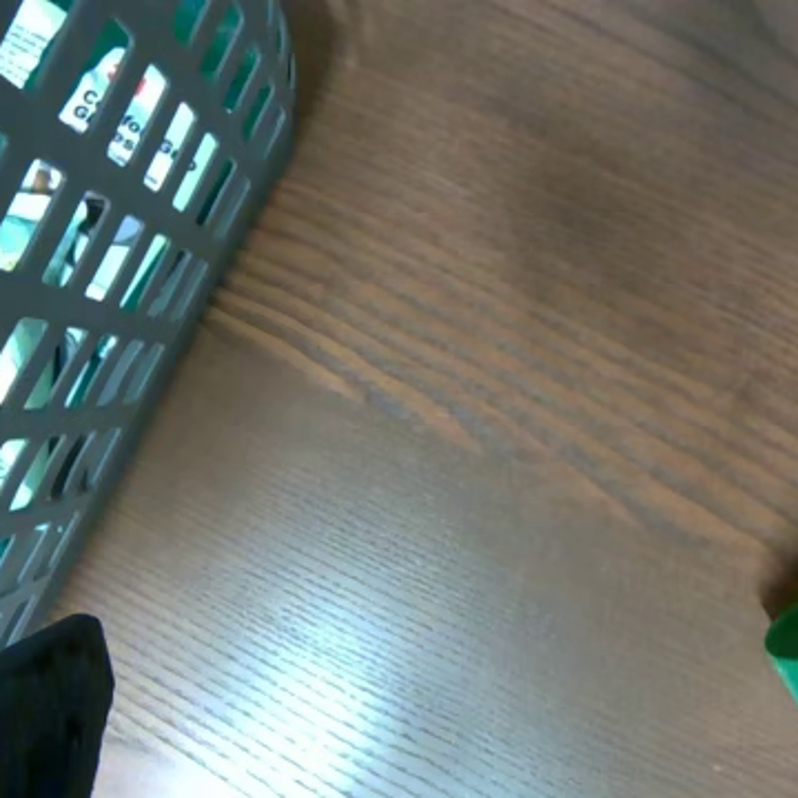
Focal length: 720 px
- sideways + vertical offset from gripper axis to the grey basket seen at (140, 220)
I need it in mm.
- 102 millimeters to the left / 24 millimeters up
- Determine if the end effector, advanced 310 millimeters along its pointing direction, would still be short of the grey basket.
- no
